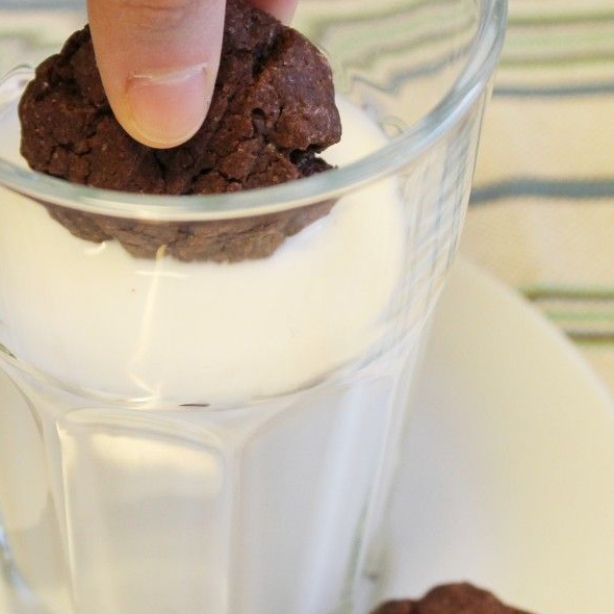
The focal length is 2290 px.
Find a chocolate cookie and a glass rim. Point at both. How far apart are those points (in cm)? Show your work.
Chocolate cookie: at (215, 159), depth ≈ 31.6 cm
Glass rim: at (197, 206), depth ≈ 29.5 cm
Difference in the image plane ≈ 0.8 cm
Depth difference = 31.6 − 29.5 = 2.1 cm
Distance = √(difference in the image plane² + depth difference²) = √(0.8² + 2.1²) = 2.2 cm
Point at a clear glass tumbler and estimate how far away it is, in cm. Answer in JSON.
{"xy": [204, 306], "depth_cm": 31.8}
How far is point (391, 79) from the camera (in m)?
0.365
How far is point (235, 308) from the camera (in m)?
0.318
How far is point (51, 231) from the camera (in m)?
0.318
